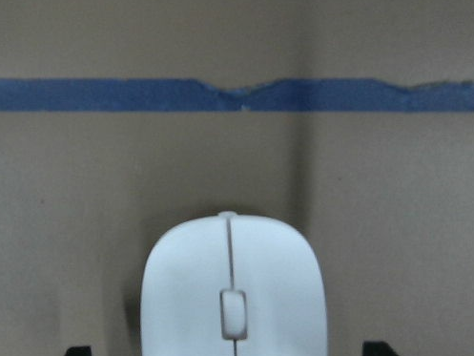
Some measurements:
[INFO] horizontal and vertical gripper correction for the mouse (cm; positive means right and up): [0.1, 2.3]
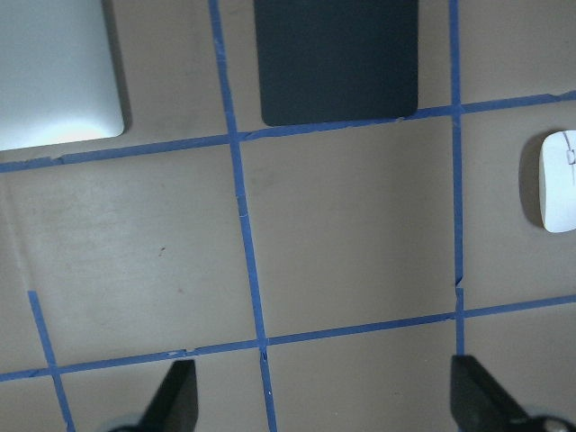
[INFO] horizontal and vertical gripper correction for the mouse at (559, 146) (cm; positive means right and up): [27.3, 10.0]
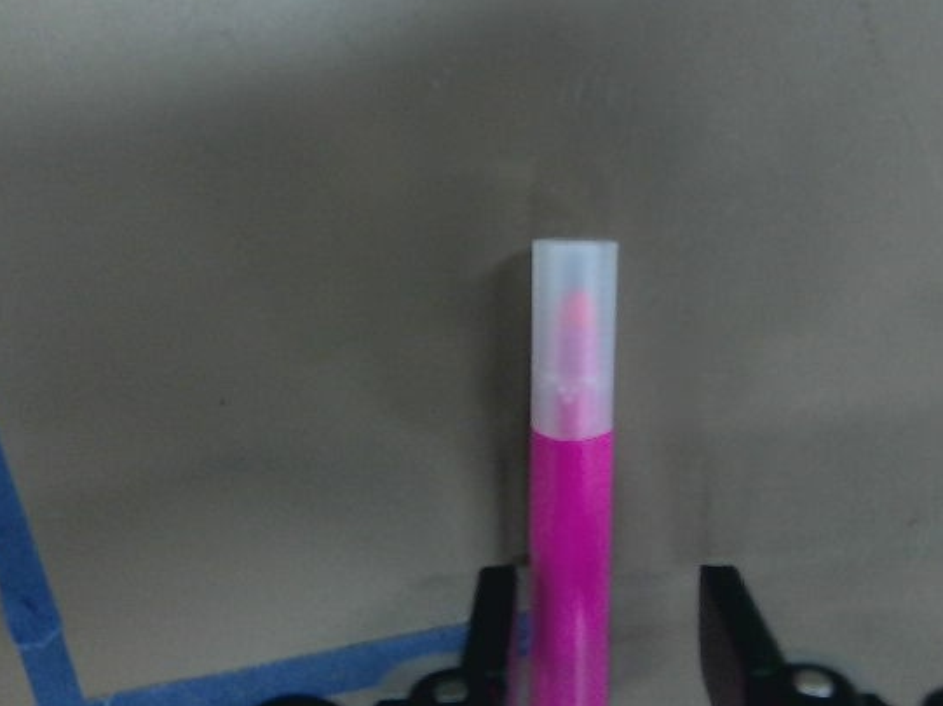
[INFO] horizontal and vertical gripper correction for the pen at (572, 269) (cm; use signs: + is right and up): [-0.7, 6.9]
